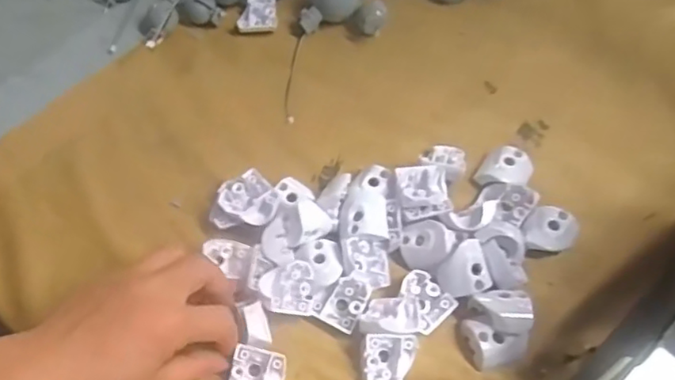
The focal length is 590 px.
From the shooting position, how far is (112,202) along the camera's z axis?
0.378 m

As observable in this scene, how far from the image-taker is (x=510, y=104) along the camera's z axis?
47.3cm

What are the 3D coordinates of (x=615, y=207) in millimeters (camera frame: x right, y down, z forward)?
(183, 13, 431)

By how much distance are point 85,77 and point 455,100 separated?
282mm

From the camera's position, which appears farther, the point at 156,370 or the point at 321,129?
the point at 321,129

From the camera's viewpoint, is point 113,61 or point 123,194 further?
point 113,61

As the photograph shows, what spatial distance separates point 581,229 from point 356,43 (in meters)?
0.216

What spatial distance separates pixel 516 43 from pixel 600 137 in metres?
0.099

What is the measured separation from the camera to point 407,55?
1.610 feet

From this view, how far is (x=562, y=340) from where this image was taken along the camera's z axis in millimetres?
376

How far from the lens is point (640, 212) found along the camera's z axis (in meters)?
0.429

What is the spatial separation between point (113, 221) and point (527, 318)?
0.261 metres

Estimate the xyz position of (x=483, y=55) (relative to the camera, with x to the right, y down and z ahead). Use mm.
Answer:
(111, -104, 496)

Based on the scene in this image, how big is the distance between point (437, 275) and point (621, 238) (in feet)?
0.419

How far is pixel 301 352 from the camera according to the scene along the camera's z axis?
35.1cm

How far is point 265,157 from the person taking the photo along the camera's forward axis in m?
0.418

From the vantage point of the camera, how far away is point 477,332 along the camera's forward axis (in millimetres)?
359

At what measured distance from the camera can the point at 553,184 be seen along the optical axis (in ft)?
1.436

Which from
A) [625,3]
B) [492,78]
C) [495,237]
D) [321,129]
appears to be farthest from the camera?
[625,3]

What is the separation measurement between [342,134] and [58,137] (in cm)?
20.5

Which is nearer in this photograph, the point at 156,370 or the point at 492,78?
the point at 156,370

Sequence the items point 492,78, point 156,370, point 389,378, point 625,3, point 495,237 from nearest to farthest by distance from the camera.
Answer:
point 156,370 → point 389,378 → point 495,237 → point 492,78 → point 625,3

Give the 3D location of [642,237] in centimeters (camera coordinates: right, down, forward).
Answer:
(19.3, 3.2, 41.7)
